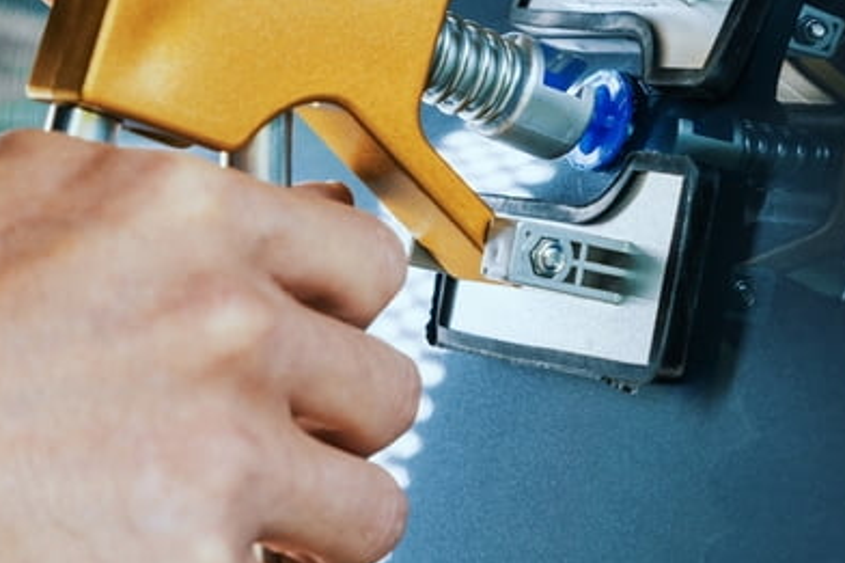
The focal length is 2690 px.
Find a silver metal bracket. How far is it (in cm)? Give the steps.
Position in the image: (580, 285)
Edges: (440, 344), (690, 234)
Size in pixels = sqrt((690 - 440)^2 + (344 - 234)^2) = 273 px
True size ≈ 6.4 cm
Distance from the camera = focal length * true size / size in pixels = 2690 * 6.4 / 273 = 63.1 cm
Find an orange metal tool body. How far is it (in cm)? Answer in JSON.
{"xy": [279, 11], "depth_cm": 54.7}
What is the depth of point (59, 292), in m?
0.505
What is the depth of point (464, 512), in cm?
69.3
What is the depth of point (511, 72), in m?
0.619
